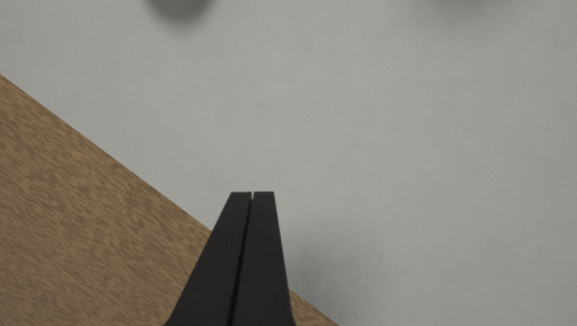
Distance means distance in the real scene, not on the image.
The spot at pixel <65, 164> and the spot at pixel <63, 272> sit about 63.8 centimetres from each other.
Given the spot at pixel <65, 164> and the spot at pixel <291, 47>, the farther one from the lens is the spot at pixel <65, 164>.
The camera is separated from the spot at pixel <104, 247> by 153.8 centimetres.
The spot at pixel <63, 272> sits 167.3 centimetres from the camera.
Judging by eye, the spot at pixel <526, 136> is 22.6 centimetres from the camera.
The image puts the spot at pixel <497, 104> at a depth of 22.1 centimetres.
